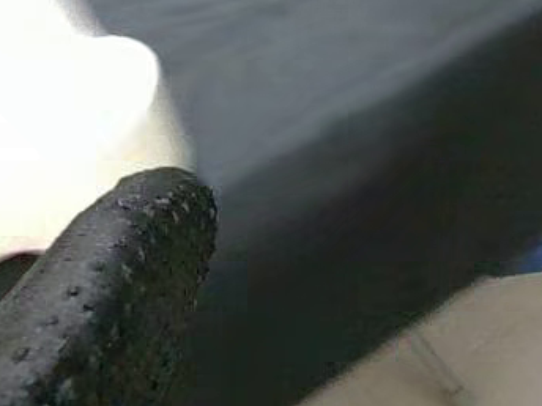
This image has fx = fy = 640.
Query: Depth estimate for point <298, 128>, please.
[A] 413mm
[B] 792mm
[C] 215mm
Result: C
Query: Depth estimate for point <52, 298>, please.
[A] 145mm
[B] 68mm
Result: B
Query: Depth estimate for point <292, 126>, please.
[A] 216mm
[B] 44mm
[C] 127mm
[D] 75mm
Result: A
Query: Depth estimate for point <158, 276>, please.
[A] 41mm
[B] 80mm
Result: B
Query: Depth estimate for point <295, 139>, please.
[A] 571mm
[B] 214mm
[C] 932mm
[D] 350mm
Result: B
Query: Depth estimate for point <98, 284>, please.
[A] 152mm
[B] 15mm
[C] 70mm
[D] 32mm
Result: C
